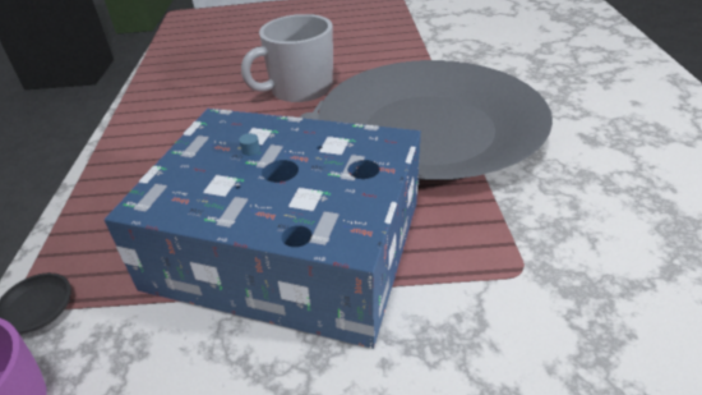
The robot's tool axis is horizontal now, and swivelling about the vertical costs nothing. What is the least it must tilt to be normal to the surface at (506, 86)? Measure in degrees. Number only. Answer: 62
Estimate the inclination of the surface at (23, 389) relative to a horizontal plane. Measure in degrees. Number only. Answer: 86
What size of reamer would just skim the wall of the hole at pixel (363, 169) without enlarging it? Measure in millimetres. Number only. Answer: 23
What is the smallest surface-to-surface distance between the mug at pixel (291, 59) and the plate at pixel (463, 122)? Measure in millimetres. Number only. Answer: 26
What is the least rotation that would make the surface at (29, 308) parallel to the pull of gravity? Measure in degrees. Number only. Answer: 90
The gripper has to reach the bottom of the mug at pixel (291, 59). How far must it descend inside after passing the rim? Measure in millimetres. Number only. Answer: 64
